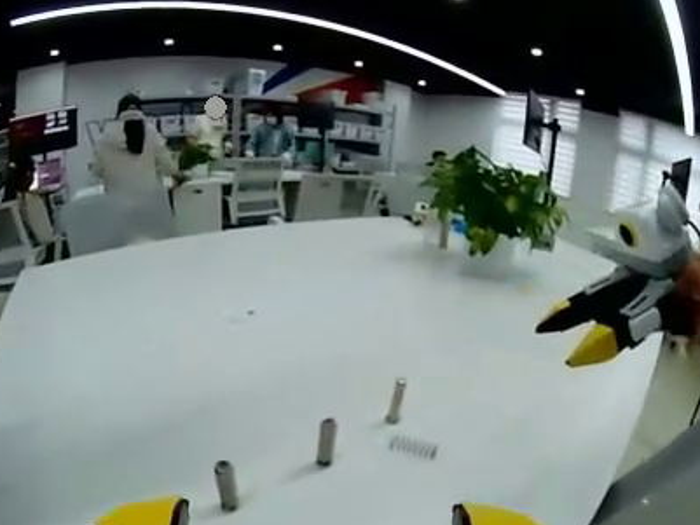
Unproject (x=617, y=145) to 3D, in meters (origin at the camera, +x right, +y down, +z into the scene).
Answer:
(3.941, -1.973, 4.270)

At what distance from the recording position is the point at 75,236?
0.986 metres

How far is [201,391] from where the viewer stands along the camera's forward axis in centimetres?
40.6

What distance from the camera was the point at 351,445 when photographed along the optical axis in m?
0.350

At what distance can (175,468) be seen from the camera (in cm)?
28.6

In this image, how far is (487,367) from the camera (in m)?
0.526

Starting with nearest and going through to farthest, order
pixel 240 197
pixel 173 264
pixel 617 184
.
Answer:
pixel 173 264
pixel 240 197
pixel 617 184

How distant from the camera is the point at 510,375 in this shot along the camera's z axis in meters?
0.506

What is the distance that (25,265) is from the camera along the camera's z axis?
168.0cm

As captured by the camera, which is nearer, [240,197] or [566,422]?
[566,422]

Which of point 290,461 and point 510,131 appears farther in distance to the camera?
point 510,131

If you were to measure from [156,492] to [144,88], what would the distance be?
615.8cm

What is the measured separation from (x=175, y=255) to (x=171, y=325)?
1.342 feet

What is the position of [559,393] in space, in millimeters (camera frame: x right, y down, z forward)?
(323, 181, 469)

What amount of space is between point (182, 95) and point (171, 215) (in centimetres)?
465.7

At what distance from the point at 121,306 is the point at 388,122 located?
6.879 meters

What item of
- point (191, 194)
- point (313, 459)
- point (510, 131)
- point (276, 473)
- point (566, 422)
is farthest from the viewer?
point (510, 131)

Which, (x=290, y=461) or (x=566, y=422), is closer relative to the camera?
(x=290, y=461)

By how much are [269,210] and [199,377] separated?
2877mm

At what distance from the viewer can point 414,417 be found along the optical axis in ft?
1.318

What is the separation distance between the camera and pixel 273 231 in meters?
1.202

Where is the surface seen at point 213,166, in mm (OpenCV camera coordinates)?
(-1364, -1034, 3541)

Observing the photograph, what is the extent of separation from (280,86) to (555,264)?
19.152 ft
